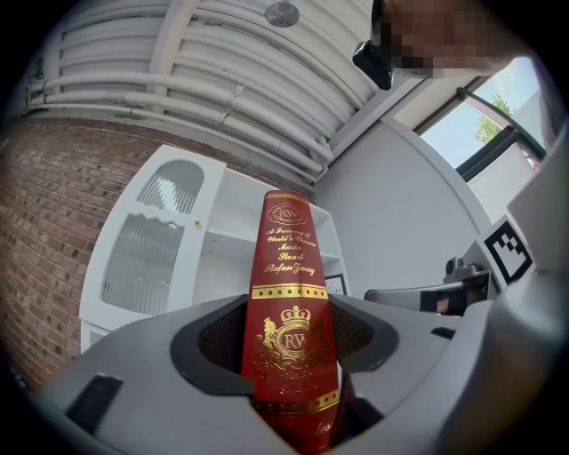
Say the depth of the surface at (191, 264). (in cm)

I'd say 30.1 centimeters.

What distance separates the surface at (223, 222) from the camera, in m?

The surface at (223, 222) sits about 0.666 meters away.

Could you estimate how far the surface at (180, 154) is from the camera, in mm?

I'd estimate 426 millimeters.

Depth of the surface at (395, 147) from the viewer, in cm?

81.1 centimeters.

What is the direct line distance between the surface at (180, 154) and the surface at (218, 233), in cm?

Best guess: 38.3 centimeters.

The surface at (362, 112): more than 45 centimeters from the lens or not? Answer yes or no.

Yes

